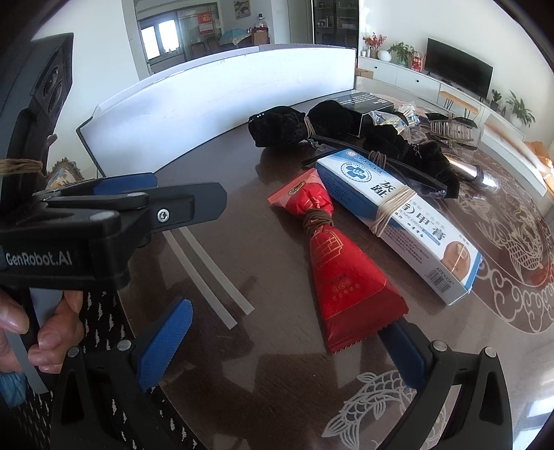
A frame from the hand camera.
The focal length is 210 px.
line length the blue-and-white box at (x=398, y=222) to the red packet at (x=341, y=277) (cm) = 5.4
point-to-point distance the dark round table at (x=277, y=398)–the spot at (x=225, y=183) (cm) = 17.1
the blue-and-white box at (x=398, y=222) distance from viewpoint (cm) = 11.4
